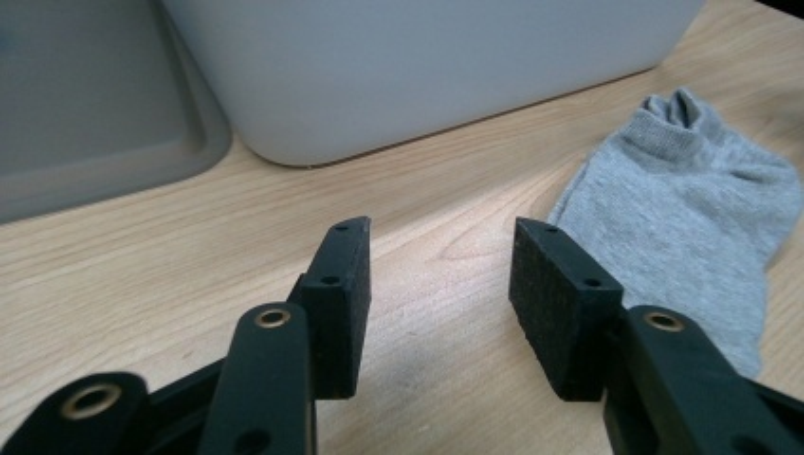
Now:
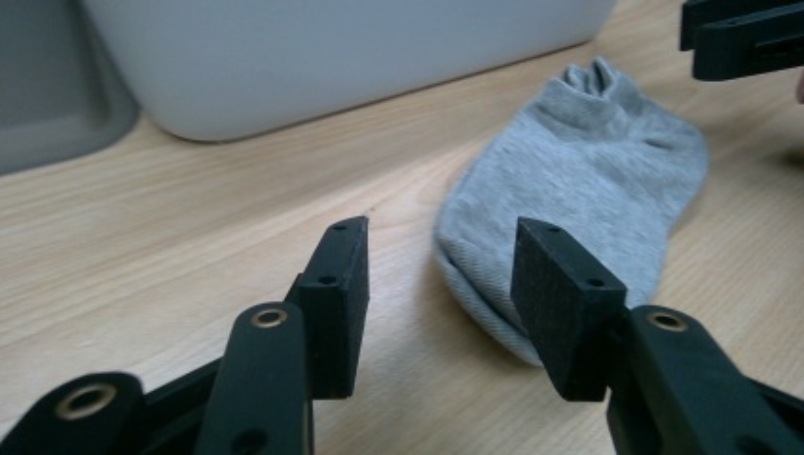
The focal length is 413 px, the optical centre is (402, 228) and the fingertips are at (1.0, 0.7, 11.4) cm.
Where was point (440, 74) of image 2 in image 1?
[515, 100]
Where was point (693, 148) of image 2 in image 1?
[784, 181]
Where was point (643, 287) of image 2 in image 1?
[752, 328]
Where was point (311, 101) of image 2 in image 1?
[396, 127]
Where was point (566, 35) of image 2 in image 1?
[634, 62]
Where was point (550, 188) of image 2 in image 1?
[642, 221]
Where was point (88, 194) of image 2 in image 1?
[192, 217]
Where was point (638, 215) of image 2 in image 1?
[732, 250]
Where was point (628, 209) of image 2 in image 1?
[722, 244]
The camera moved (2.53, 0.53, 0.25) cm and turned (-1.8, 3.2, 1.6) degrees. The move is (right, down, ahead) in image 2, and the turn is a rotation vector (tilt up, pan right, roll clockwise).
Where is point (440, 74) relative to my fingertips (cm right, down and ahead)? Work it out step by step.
Same point in image 1: (515, 100)
Lens distortion: small
With the camera's turn undone = (515, 100) rotated by (1.8, -3.2, -1.6) degrees = (488, 85)
Parallax in x = 488 − 440 = 48 px
Pixels from centre = 488 − 402 = 86 px
Depth = (focal length × move right − pixels from centre × move ahead) ÷ parallax = (413 × 2.53 − 86 × 0.25) ÷ 48 = (1044.89 − 21.5) ÷ 48 = 1023.39 ÷ 48 = 21.3 cm
Right of the camera = (x − centre x) × depth ÷ focal length = (440 − 402) × 21.3 ÷ 413 = 2.0 cm
Down from the camera = (y − centre y) × depth ÷ focal length = (74 − 228) × 21.3 ÷ 413 = -7.9 cm
From the fingertips = (right, down, depth) − fingertips = (2.0, -7.9, 21.3) − (1.0, 0.7, 11.4) = (1.0, -8.6, 9.9) cm
Between the fingers? no
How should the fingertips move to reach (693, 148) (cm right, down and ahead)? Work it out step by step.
Same point in image 1: (784, 181)
Lens distortion: small
With the camera's turn undone = (784, 181) rotated by (1.8, -3.2, -1.6) degrees = (743, 160)
Parallax in x = 743 − 693 = 50 px
Pixels from centre = 743 − 402 = 341 px
Depth = (focal length × move right − pixels from centre × move ahead) ÷ parallax = (413 × 2.53 − 341 × 0.25) ÷ 50 = (1044.89 − 85.25) ÷ 50 = 959.64 ÷ 50 = 19.2 cm
Right of the camera = (x − centre x) × depth ÷ focal length = (693 − 402) × 19.2 ÷ 413 = 13.5 cm
Down from the camera = (y − centre y) × depth ÷ focal length = (148 − 228) × 19.2 ÷ 413 = -3.7 cm
From the fingertips = (right, down, depth) − fingertips = (13.5, -3.7, 19.2) − (1.0, 0.7, 11.4) = (12.5, -4.4, 7.8) cm
Between the fingers? no
